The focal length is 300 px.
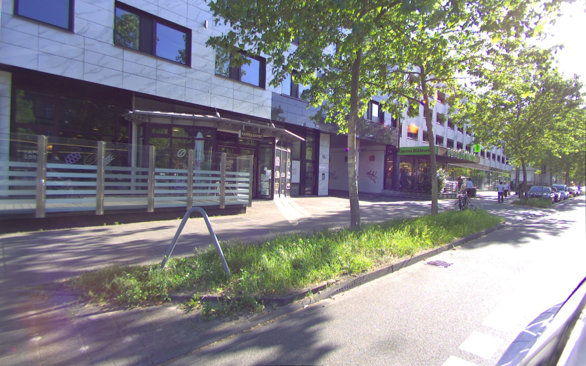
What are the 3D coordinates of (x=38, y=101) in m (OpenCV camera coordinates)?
(-9.13, -2.74, 11.03)

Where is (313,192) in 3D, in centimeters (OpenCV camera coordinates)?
(167, 85, 2071)

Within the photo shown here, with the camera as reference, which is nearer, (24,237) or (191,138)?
(24,237)

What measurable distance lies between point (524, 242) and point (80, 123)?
14890 millimetres

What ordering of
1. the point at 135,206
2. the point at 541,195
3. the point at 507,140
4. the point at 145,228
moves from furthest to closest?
the point at 541,195 → the point at 507,140 → the point at 135,206 → the point at 145,228

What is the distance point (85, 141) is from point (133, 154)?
31.9 ft

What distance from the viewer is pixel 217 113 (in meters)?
12.9

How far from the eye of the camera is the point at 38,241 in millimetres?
5836

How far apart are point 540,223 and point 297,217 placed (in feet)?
31.2

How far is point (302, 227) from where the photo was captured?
8416 millimetres

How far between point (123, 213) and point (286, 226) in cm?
444

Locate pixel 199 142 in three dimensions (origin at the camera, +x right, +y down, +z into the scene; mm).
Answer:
(-3756, -1484, 12729)

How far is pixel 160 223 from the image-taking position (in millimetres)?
8176

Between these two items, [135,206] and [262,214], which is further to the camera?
[262,214]

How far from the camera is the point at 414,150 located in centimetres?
2540

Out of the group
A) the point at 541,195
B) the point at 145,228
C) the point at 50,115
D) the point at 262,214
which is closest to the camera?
the point at 145,228

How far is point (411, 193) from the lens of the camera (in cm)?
2498

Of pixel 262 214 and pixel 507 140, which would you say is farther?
pixel 507 140

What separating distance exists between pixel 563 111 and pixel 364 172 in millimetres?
15281

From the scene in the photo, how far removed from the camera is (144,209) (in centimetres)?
855

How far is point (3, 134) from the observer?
9672 millimetres

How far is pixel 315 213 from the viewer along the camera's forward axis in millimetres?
11365

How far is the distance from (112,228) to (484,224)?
10.6m
